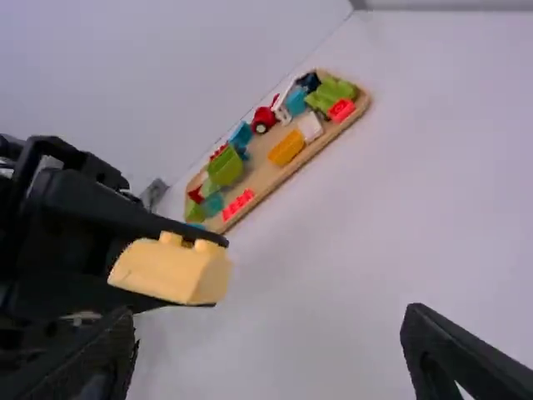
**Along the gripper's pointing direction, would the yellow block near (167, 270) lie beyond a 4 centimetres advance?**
No

